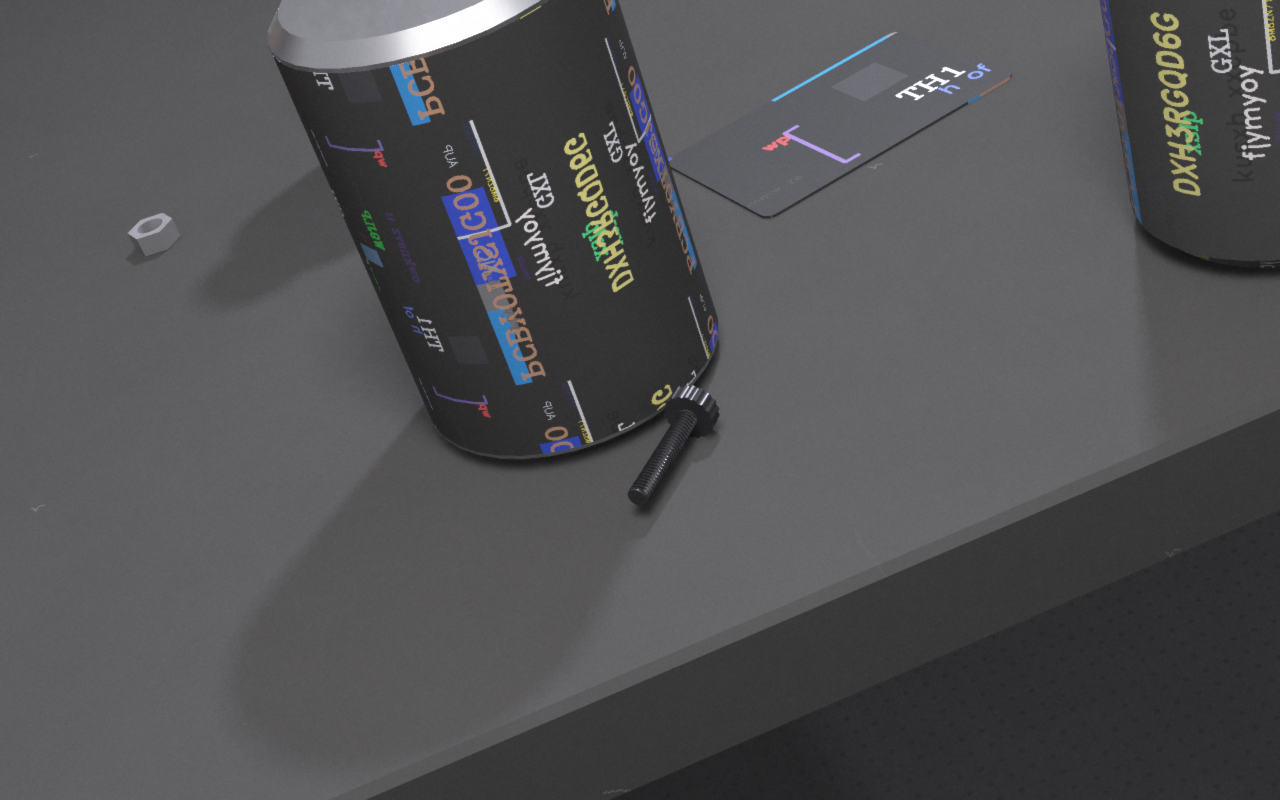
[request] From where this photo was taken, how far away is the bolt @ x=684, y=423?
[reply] about 41.3 cm
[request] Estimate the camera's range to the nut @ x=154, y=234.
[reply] about 57.4 cm
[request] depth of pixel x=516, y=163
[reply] about 38.2 cm
